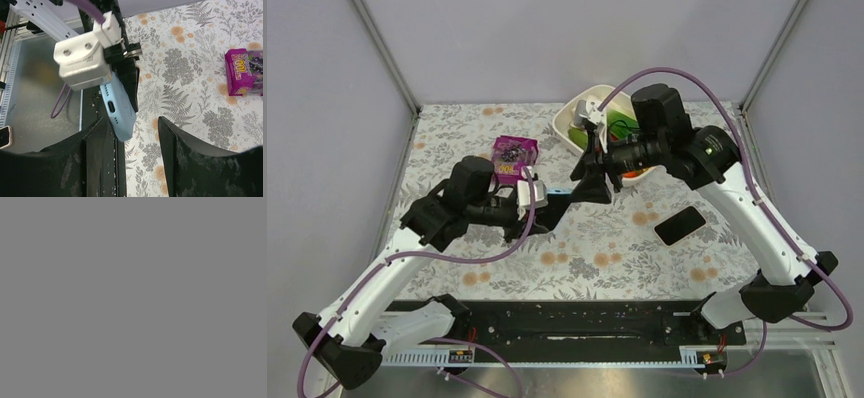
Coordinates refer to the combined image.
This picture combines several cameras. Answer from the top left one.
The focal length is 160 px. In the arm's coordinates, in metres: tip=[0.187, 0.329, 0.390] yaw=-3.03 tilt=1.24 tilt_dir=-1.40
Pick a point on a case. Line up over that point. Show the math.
Case: at (119, 110)
Going straight down, the gripper lands at: (155, 149)
Error right in the image ≈ -0.012 m
Error up in the image ≈ 0.009 m
Image right, in the arm's axes = (cos(yaw), sin(yaw)) = (cos(-3.03), sin(-3.03)) = (-0.994, -0.111)
Image up, in the arm's axes = (-sin(yaw), cos(yaw)) = (0.111, -0.994)
Move = error right × image right + error up × image up = -0.012 × (-0.994, -0.111) + 0.009 × (0.111, -0.994) = (0.013, -0.008) m
Goal = tip + move = (0.187, 0.329) + (0.013, -0.008) = (0.200, 0.321) m
Distance to move = √(0.013² + (-0.008)²) = 0.015 m
Lined up to begin with (within 0.02 m)? 0.015 < 0.02, so yes
